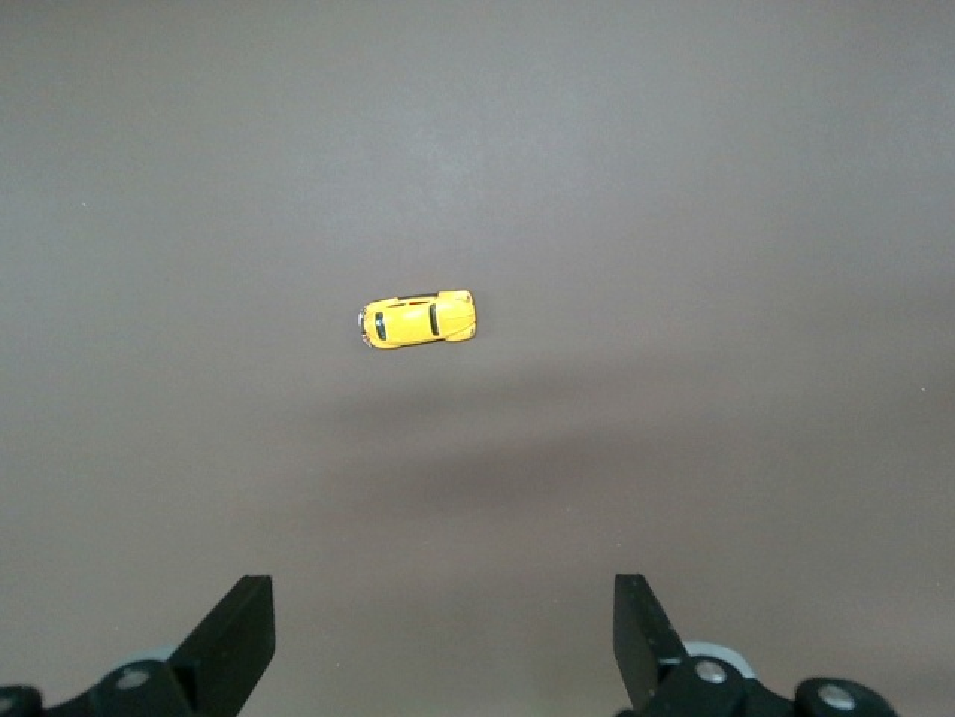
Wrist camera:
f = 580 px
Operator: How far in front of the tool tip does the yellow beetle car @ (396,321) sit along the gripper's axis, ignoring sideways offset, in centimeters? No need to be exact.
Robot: approximately 37 cm
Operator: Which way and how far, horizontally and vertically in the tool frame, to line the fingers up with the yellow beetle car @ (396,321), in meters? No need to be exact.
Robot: 0.07 m left; 0.07 m up
